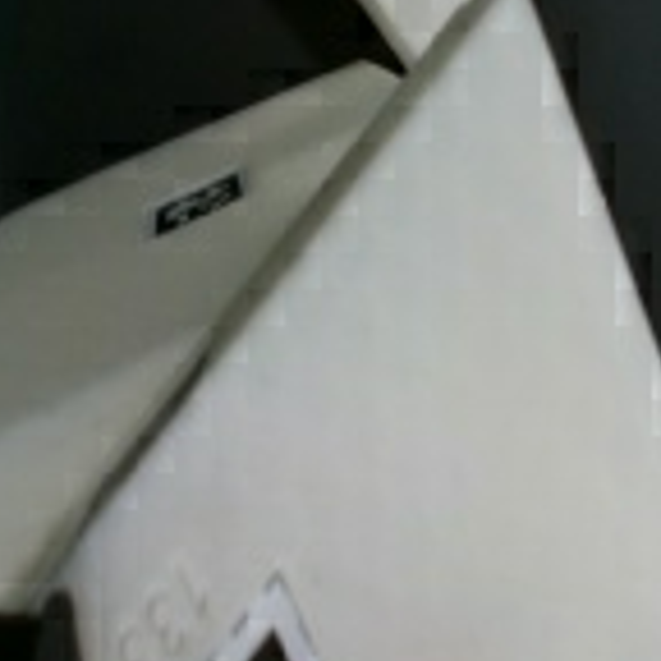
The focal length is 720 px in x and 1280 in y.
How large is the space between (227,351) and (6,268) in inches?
4.51

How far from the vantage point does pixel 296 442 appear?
0.09 metres

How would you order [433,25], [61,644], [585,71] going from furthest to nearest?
1. [585,71]
2. [433,25]
3. [61,644]

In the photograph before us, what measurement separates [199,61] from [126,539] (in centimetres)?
16.9

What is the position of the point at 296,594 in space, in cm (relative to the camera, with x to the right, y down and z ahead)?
(-0.4, 1.9, 9.3)

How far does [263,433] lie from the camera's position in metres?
0.09

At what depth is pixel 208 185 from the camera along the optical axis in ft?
0.61

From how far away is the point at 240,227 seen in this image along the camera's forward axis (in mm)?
152

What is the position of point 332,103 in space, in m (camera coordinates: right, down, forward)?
(0.001, -0.038, 0.217)

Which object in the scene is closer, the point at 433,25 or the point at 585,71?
the point at 433,25

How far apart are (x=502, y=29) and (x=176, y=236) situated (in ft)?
0.30

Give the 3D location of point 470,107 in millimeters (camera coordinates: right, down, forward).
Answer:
(18, -16, 89)

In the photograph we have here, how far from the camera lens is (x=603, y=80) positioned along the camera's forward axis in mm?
273

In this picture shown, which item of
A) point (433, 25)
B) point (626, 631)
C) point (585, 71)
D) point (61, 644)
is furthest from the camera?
point (585, 71)

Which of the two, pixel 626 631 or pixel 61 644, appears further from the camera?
pixel 626 631

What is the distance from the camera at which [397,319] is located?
0.09m

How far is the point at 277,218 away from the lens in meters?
0.15

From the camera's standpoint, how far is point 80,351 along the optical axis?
12.7 cm

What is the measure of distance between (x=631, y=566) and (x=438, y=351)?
3.4 cm

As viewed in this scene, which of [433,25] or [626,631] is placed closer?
[626,631]

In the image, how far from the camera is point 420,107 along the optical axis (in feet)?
0.29

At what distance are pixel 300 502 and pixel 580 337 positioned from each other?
0.04 meters
